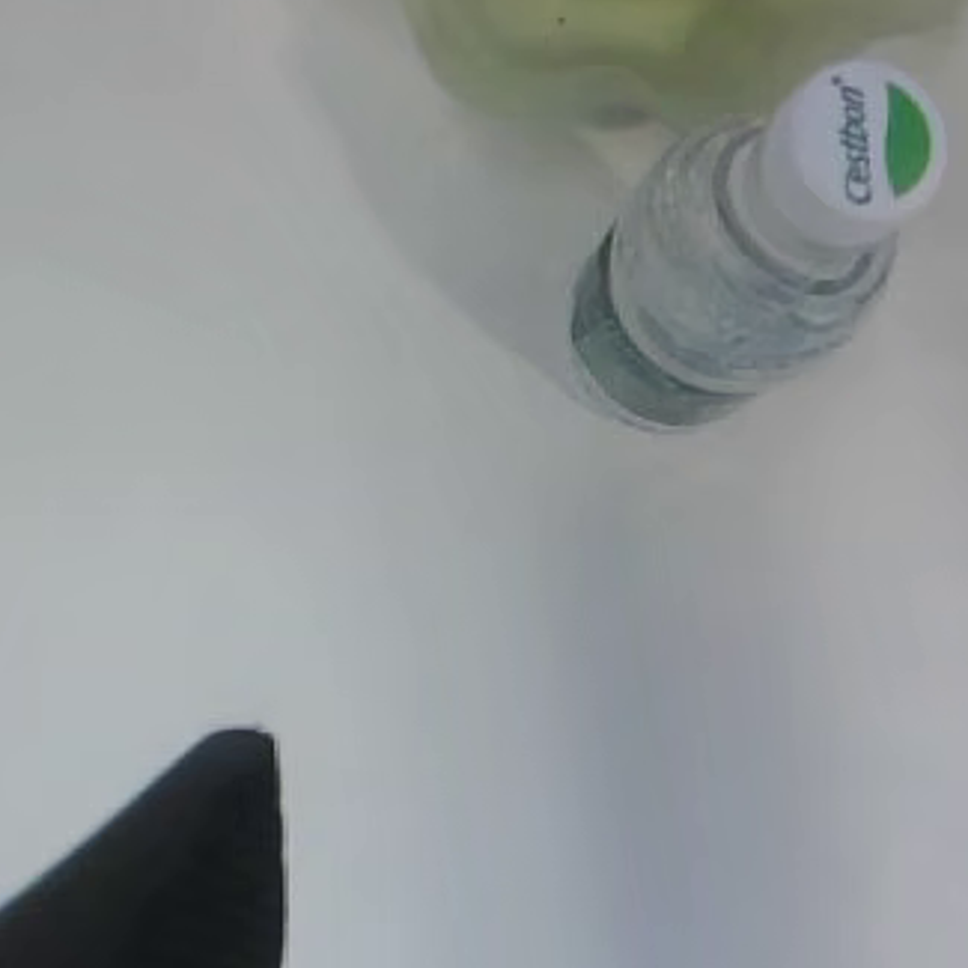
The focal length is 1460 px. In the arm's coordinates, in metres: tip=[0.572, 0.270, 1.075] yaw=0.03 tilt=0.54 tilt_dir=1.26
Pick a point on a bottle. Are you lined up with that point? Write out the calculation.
Bottle: at (743, 263)
Spot straight below the gripper: (416, 696)
Gap right in the picture ≈ 0.055 m
Gap up in the picture ≈ 0.092 m
Picture right, in the arm's axes = (cos(yaw), sin(yaw)) = (cos(0.03), sin(0.03)) = (1.000, 0.030)
Picture up, in the arm's axes = (-sin(yaw), cos(yaw)) = (-0.030, 1.000)
Move = gap right * picture right + gap up * picture up = 0.055 * (1.000, 0.030) + 0.092 * (-0.030, 1.000) = (0.052, 0.094) m
Target = tip + move = (0.572, 0.270) + (0.052, 0.094) = (0.624, 0.364) m
Distance to move = sqrt(0.052^2 + 0.094^2) = 0.107 m
Lined up (within 0.02 m)? 0.107 >= 0.02, so no
